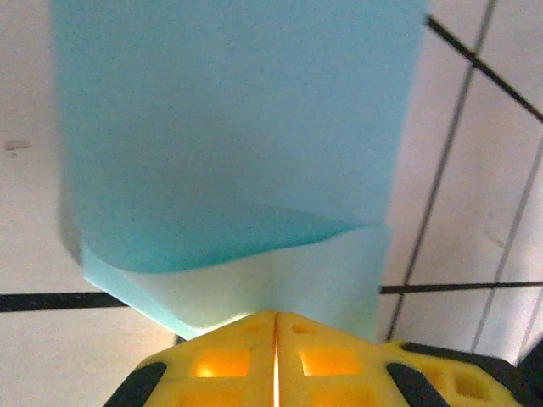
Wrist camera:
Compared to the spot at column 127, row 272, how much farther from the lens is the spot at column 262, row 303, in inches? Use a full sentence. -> The additional distance from the camera to the spot at column 262, row 303, beyond the spot at column 127, row 272, is 1.0 in.
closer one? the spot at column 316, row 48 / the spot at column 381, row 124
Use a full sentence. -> When the spot at column 316, row 48 and the spot at column 381, row 124 are compared by distance to the camera, the closer is the spot at column 316, row 48.
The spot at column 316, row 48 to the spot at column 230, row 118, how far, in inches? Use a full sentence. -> Between the spot at column 316, row 48 and the spot at column 230, row 118, the distance is 1.3 in.
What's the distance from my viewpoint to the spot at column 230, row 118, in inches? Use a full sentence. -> The spot at column 230, row 118 sits 3.3 in from the camera.
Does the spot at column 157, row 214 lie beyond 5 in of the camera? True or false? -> False.
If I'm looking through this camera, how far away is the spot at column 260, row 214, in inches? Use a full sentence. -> Seen from the camera, the spot at column 260, row 214 lies at a depth of 3.7 in.
